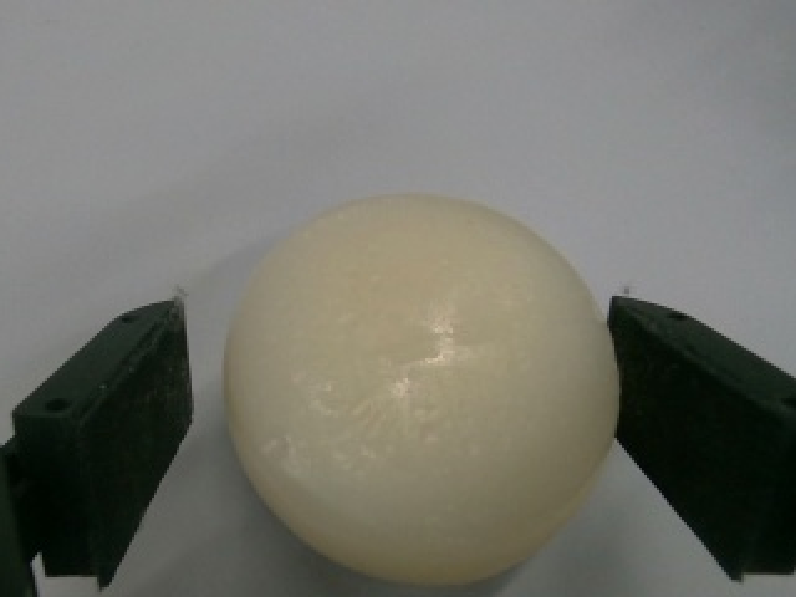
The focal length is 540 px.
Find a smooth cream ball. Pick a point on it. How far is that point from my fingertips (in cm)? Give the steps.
Where the fingertips would meet: at (384, 334), depth ≈ 11.4 cm
Smooth cream ball: at (421, 364), depth ≈ 8.2 cm
Forward = object depth − fingertip depth = 8.2 − 11.4 = -3.2 cm
Right of the fingertips ≈ 0.3 cm
Down from the fingertips ≈ 0.3 cm
Total distance = √(forward² + right² + down²) = √((-3.2)² + 0.3² + 0.3²) = 3.2 cm
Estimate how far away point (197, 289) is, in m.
0.13
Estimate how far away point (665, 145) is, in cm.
15.5
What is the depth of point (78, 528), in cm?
6.4
